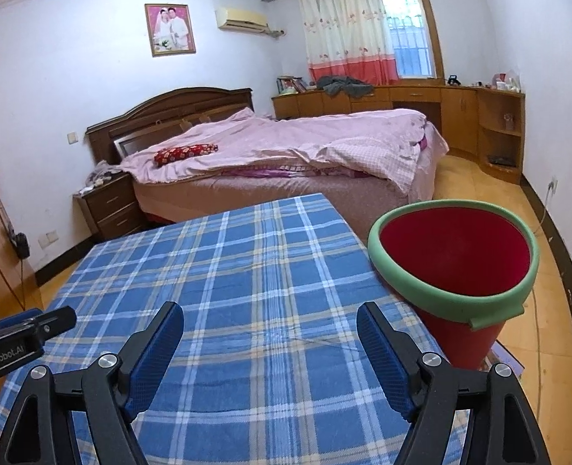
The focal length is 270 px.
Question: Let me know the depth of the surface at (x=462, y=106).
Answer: 215.8 centimeters

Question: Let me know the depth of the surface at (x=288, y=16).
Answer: 305.2 centimeters

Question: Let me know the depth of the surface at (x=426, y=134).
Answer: 154.7 centimeters

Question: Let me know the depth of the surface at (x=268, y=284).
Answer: 33.2 centimeters

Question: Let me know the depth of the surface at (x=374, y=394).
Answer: 17.9 centimeters

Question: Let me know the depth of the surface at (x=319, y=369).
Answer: 21.1 centimeters

